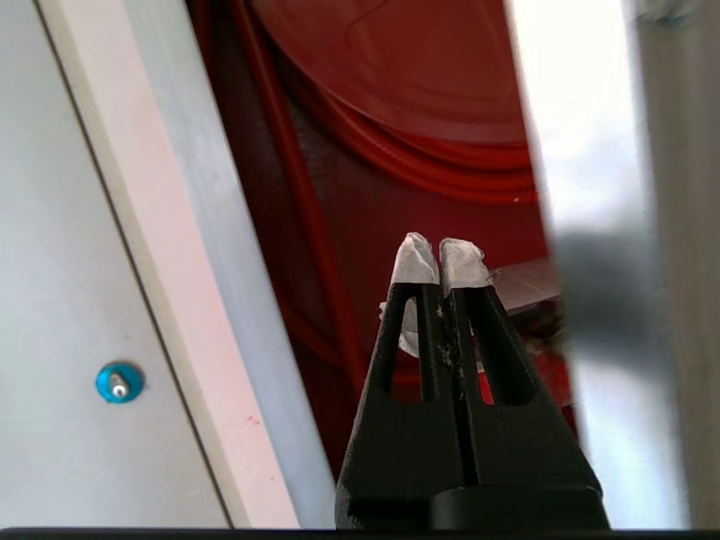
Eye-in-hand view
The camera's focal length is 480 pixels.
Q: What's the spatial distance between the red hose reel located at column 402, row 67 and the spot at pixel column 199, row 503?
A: Approx. 54.6 centimetres.
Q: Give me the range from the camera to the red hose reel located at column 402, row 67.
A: Approx. 37.9 centimetres.
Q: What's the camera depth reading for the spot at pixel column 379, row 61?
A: Approx. 37.8 centimetres.
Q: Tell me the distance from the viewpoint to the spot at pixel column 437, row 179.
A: Approx. 45.5 centimetres.
